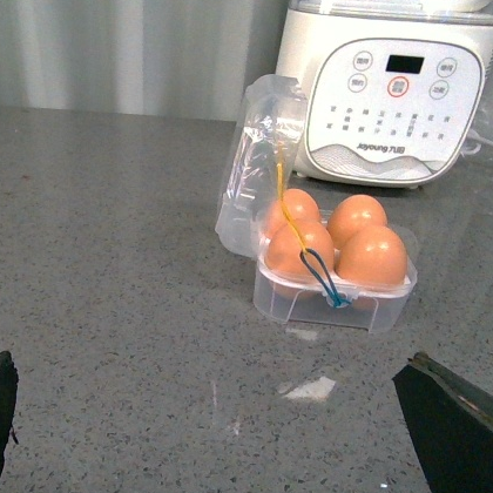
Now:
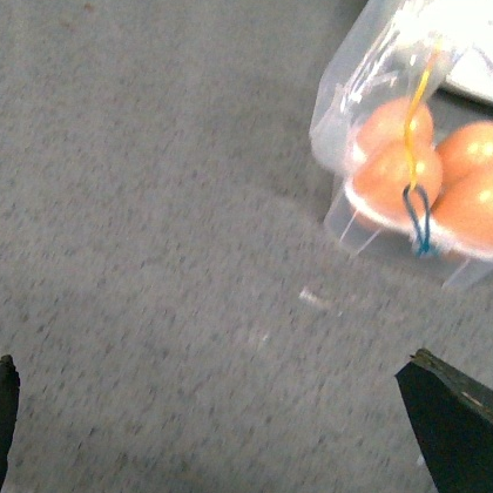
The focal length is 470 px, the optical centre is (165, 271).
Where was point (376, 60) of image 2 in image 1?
[241, 163]
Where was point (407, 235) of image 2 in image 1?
[320, 292]
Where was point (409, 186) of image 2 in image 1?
[302, 251]
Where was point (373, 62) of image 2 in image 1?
[241, 166]
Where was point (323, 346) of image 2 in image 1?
[272, 404]
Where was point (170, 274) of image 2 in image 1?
[123, 370]
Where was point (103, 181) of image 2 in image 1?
[53, 307]
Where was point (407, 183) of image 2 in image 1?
[301, 249]
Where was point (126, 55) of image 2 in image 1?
[61, 207]
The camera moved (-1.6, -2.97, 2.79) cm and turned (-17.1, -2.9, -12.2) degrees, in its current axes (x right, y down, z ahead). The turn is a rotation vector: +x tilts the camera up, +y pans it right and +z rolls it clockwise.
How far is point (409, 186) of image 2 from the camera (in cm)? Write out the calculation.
In image 1: (302, 251)
Lens distortion: small
Corrected for the turn = (302, 251) rotated by (17.1, 2.9, 12.2) degrees = (353, 139)
Disparity in x = 353 - 409 = -56 px
Pixels from centre = 353 - 165 = 188 px
Depth = (focal length · move right - pixels from centre · move ahead) / disparity = (470 · (-1.6) - 188 · 2.79) / (-56) = (-752 - 524.52) / (-56) = -1276.52 / (-56) = 22.8 cm
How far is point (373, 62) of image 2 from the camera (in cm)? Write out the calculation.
In image 1: (241, 166)
Lens distortion: small
Corrected for the turn = (241, 166) rotated by (17.1, 2.9, 12.2) degrees = (316, 27)
Disparity in x = 316 - 373 = -57 px
Pixels from centre = 316 - 165 = 151 px
Depth = (focal length · move right - pixels from centre · move ahead) / disparity = (470 · (-1.6) - 151 · 2.79) / (-57) = (-752 - 421.29) / (-57) = -1173.29 / (-57) = 20.6 cm
